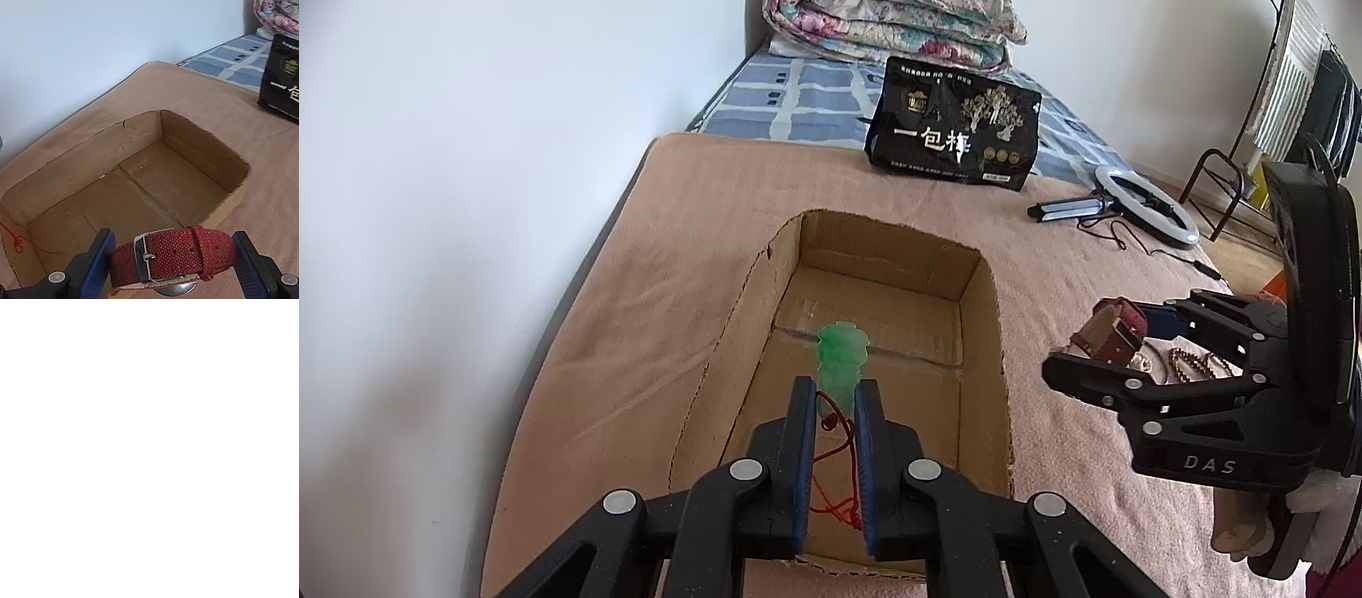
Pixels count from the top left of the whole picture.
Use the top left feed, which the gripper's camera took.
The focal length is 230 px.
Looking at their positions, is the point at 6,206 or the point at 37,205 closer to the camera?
the point at 6,206

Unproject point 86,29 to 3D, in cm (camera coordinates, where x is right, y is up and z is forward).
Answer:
(-13.1, 24.5, 41.3)

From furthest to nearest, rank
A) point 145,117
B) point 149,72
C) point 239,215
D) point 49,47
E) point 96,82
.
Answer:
1. point 149,72
2. point 96,82
3. point 49,47
4. point 145,117
5. point 239,215

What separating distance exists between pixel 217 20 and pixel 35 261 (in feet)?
2.888

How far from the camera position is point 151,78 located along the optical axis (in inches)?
20.72

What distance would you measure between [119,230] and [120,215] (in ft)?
0.066

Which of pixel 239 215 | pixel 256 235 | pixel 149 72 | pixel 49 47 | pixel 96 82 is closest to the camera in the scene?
pixel 256 235

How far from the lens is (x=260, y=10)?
78.8cm

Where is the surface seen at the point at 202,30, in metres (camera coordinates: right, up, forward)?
(0.170, 0.407, 0.699)

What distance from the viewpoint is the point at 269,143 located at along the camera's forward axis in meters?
0.346

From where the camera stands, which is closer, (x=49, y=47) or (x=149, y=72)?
(x=49, y=47)

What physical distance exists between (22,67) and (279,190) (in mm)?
457

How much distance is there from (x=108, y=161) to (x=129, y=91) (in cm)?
22.9

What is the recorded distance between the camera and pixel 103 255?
0.094 meters

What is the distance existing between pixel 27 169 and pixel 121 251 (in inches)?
13.00

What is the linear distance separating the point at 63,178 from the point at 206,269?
0.249 metres

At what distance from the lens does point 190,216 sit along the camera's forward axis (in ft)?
0.849

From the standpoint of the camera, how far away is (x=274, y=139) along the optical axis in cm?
35.3

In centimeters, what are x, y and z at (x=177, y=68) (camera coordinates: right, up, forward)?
(6.6, 20.0, 54.9)

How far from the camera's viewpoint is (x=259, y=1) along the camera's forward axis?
760 mm

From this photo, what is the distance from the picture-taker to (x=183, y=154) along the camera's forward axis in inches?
12.94

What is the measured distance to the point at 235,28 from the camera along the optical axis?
2.831 ft

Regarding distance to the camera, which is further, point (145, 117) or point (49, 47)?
point (49, 47)
